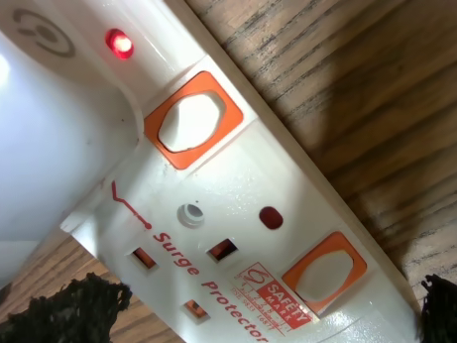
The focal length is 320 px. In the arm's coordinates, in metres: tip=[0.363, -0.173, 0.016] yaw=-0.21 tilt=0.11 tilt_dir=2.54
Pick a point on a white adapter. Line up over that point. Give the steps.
White adapter: pixel (17, 149)
Where the gripper would land: (271, 294)
Gap right in the picture ≈ -0.035 m
Gap up in the picture ≈ 0.054 m
Picture right, in the arm's axes = (cos(yaw), sin(yaw)) = (cos(-0.21), sin(-0.21)) = (0.978, -0.208)
Picture up, in the arm's axes = (-sin(yaw), cos(yaw)) = (0.208, 0.978)
Move = gap right * picture right + gap up * picture up = -0.035 * (0.978, -0.208) + 0.054 * (0.208, 0.978) = (-0.023, 0.060) m
Target = tip + move = (0.363, -0.173) + (-0.023, 0.060) = (0.340, -0.113) m
Length of the move = sqrt((-0.023)^2 + 0.060^2) = 0.064 m
Lined up before the move (within 0.02 m)? 0.064 >= 0.02, so no
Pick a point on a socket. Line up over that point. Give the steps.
Socket: pixel (254, 228)
Where the gripper would land: (271, 294)
Gap right in the picture ≈ -0.004 m
Gap up in the picture ≈ 0.024 m
Picture right, in the arm's axes = (cos(yaw), sin(yaw)) = (cos(-0.21), sin(-0.21)) = (0.978, -0.208)
Picture up, in the arm's axes = (-sin(yaw), cos(yaw)) = (0.208, 0.978)
Move = gap right * picture right + gap up * picture up = -0.004 * (0.978, -0.208) + 0.024 * (0.208, 0.978) = (0.001, 0.024) m
Target = tip + move = (0.363, -0.173) + (0.001, 0.024) = (0.364, -0.149) m
Length of the move = sqrt(0.001^2 + 0.024^2) = 0.024 m
Lined up before the move (within 0.02 m)? 0.024 >= 0.02, so no
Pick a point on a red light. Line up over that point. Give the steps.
Red light: pixel (119, 44)
Where the gripper would land: (271, 294)
Gap right in the picture ≈ -0.034 m
Gap up in the picture ≈ 0.068 m
Picture right, in the arm's axes = (cos(yaw), sin(yaw)) = (cos(-0.21), sin(-0.21)) = (0.978, -0.208)
Picture up, in the arm's axes = (-sin(yaw), cos(yaw)) = (0.208, 0.978)
Move = gap right * picture right + gap up * picture up = -0.034 * (0.978, -0.208) + 0.068 * (0.208, 0.978) = (-0.019, 0.074) m
Target = tip + move = (0.363, -0.173) + (-0.019, 0.074) = (0.344, -0.099) m
Length of the move = sqrt((-0.019)^2 + 0.074^2) = 0.076 m
Lined up before the move (within 0.02 m)? 0.076 >= 0.02, so no
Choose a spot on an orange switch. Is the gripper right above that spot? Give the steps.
Orange switch: pixel (193, 118)
Where the gripper would land: (271, 294)
Gap right in the picture ≈ -0.018 m
Gap up in the picture ≈ 0.052 m
Picture right, in the arm's axes = (cos(yaw), sin(yaw)) = (cos(-0.21), sin(-0.21)) = (0.978, -0.208)
Picture up, in the arm's axes = (-sin(yaw), cos(yaw)) = (0.208, 0.978)
Move = gap right * picture right + gap up * picture up = -0.018 * (0.978, -0.208) + 0.052 * (0.208, 0.978) = (-0.007, 0.055) m
Target = tip + move = (0.363, -0.173) + (-0.007, 0.055) = (0.356, -0.118) m
Length of the move = sqrt((-0.007)^2 + 0.055^2) = 0.055 m
Lined up (within 0.02 m)? 0.055 >= 0.02, so no
